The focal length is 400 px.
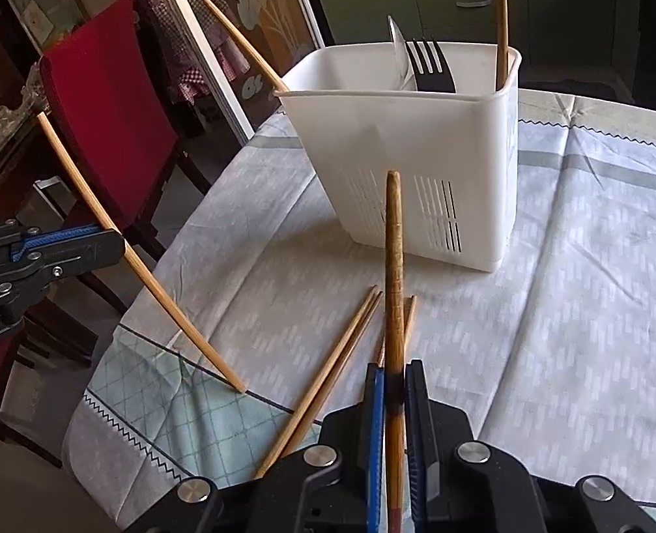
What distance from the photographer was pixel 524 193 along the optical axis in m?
0.319

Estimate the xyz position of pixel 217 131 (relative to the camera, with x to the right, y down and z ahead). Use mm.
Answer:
(-652, -765, 2162)

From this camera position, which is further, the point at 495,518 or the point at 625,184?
the point at 625,184

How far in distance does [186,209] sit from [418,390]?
6.058 feet

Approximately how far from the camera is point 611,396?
0.663ft

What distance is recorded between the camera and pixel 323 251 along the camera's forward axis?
0.359 m

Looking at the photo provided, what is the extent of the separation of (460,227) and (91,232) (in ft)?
0.732

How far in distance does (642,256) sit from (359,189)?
229 millimetres

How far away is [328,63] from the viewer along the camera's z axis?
262 mm

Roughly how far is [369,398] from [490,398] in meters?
0.171

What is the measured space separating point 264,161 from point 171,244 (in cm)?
15.0

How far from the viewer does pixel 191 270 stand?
0.409 metres

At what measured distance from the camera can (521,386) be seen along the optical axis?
230 millimetres

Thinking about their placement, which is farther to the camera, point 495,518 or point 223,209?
point 223,209

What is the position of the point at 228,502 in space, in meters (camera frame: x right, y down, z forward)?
(-0.023, 0.048, 0.072)

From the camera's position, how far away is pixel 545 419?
212mm

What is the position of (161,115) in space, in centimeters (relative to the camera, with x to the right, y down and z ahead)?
(-58.2, -50.9, 122.1)

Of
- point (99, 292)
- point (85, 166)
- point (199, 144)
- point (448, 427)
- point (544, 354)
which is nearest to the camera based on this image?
point (448, 427)

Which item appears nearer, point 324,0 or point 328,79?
point 328,79

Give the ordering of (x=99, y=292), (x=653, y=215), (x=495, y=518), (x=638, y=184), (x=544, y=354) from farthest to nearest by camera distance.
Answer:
1. (x=99, y=292)
2. (x=638, y=184)
3. (x=653, y=215)
4. (x=544, y=354)
5. (x=495, y=518)

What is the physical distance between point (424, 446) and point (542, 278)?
235 millimetres

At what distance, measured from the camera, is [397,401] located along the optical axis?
111 mm

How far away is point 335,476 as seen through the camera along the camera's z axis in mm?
76
